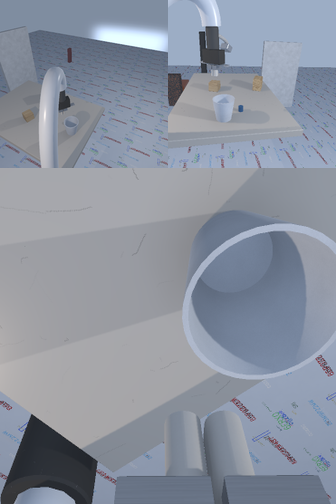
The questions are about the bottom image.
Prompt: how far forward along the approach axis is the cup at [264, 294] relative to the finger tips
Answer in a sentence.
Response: The remaining forward travel before the fingers are even with the cup at [264, 294] is 15.2 cm.

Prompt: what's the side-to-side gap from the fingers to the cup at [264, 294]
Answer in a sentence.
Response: I need to move sideways to line up with the cup at [264, 294], and the move is 5.8 cm to the right.

